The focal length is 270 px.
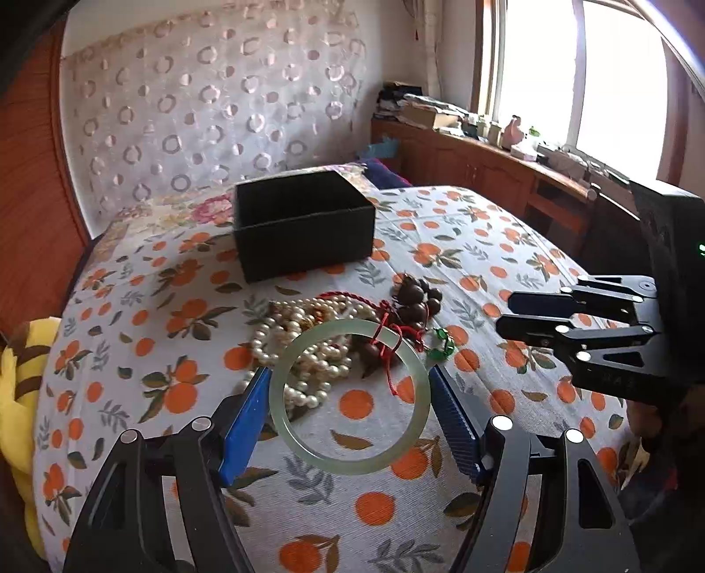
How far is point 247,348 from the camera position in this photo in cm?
18.7

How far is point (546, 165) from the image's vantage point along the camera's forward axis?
114.3cm

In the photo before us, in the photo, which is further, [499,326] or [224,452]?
[499,326]

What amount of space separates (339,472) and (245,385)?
0.304ft

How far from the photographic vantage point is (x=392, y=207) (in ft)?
1.205

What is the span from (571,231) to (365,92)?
1850 millimetres

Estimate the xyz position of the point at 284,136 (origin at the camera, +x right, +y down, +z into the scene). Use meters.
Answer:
(-0.519, -1.252, 1.767)

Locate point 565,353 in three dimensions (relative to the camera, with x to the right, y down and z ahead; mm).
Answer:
(120, 30, 116)

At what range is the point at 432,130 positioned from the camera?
57.53 inches

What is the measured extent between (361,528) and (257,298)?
0.192 metres

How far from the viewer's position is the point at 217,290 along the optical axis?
0.232 meters

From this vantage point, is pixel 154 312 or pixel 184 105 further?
pixel 184 105

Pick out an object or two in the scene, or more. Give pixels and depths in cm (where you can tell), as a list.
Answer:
- bed (485, 247): 30.3 cm
- pearl strands (294, 327)

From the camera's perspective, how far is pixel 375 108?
1.882m

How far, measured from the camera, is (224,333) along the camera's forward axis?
0.196 m

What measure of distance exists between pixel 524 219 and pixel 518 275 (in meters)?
1.200

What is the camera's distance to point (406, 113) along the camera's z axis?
161.5 centimetres

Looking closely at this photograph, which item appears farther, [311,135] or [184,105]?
[311,135]
